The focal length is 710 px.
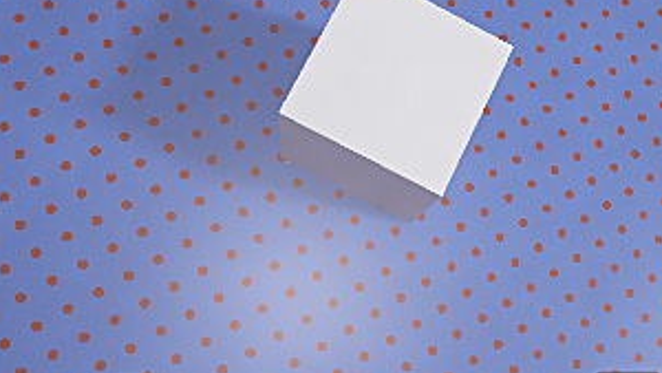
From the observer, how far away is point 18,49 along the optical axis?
203 mm

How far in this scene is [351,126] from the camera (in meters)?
0.161

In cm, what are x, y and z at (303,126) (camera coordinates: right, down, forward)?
(-0.6, -1.3, 16.2)

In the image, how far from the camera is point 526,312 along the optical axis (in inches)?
7.71

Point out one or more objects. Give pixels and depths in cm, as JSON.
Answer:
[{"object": "block", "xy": [389, 96], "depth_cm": 16.3}]

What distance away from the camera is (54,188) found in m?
0.196

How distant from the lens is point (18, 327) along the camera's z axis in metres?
0.188

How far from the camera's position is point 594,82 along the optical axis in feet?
0.694

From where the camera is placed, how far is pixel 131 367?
0.187 metres

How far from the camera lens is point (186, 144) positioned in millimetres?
200
